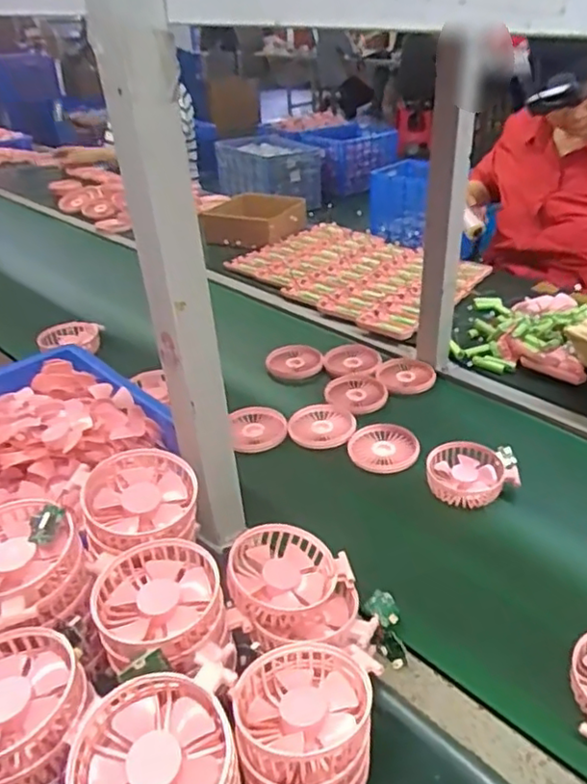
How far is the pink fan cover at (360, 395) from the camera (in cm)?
88.6
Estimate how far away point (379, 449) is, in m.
0.774
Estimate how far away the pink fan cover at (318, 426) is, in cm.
82.2
